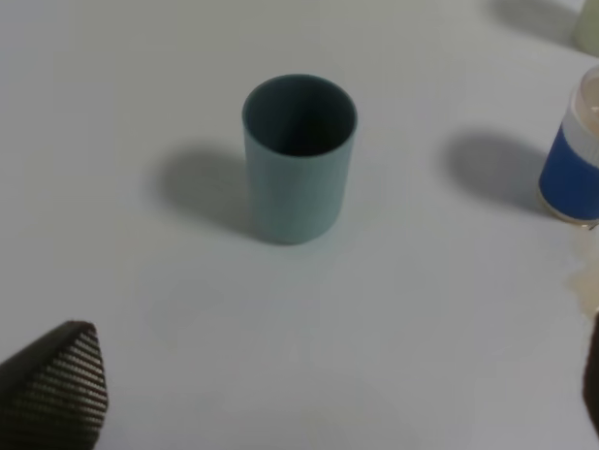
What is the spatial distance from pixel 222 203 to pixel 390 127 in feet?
0.493

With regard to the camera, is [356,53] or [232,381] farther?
[356,53]

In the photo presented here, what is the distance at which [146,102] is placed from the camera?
477 millimetres

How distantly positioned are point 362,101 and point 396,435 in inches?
10.75

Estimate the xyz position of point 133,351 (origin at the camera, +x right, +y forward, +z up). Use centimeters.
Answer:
(-9.5, 34.1, -7.3)

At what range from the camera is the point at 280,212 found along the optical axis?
0.366 meters

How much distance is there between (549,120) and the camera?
47.9 centimetres

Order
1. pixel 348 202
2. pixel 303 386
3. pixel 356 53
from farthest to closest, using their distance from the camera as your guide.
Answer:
pixel 356 53, pixel 348 202, pixel 303 386

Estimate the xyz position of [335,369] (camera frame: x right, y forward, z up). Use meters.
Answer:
(0.021, 0.339, -0.083)

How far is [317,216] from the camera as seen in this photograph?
1.230ft

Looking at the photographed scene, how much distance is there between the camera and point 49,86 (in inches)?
19.05

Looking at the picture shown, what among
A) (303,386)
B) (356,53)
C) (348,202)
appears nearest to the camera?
(303,386)

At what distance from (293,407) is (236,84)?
0.918 feet

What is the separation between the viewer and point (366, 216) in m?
0.410

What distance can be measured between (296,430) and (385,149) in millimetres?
225

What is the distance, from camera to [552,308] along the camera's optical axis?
0.369 meters

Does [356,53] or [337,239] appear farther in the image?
[356,53]

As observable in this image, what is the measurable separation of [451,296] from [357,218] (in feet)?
0.272

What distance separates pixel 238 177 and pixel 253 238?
5.6 centimetres

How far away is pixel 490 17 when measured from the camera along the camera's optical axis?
1.862ft

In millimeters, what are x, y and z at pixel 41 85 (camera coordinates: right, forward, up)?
(-210, 484, 113)

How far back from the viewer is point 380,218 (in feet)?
1.346
